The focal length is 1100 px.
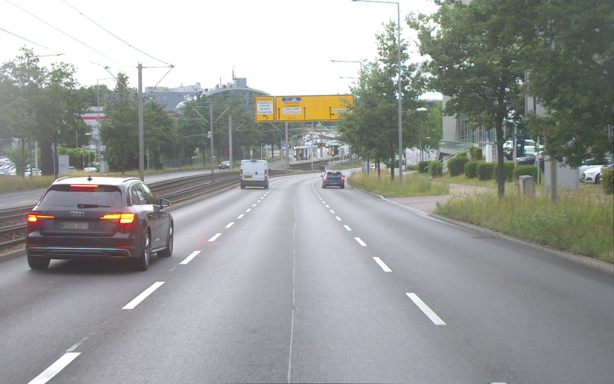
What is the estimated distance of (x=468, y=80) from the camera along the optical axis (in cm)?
3207

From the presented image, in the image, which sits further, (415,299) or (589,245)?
(589,245)

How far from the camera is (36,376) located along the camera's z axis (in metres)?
8.20

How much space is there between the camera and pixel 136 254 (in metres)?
15.3

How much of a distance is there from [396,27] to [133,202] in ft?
187

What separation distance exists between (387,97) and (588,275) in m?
56.8

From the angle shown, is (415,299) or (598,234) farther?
(598,234)

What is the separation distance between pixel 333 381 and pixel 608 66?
1546 cm

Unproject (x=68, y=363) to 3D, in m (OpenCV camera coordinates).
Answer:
(-1.88, 1.39, 8.74)

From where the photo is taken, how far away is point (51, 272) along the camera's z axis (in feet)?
53.4

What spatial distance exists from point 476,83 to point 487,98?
3.66 ft

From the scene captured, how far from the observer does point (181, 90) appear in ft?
198

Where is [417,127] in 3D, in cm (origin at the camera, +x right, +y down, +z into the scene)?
(731, -389, 7097)

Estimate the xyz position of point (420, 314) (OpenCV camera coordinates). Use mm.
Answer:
(1257, 1368, 11928)

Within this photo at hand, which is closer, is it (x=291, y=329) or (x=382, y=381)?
(x=382, y=381)

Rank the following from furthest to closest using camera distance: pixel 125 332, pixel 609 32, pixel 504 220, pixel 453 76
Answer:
1. pixel 453 76
2. pixel 504 220
3. pixel 609 32
4. pixel 125 332

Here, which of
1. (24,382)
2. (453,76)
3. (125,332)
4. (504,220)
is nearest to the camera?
(24,382)

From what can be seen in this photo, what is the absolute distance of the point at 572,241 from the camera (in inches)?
799

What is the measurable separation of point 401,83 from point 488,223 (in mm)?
41165

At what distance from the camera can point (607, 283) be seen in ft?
50.4

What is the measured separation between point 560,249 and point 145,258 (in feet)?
28.3

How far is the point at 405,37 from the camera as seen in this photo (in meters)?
70.7

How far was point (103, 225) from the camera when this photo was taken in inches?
597
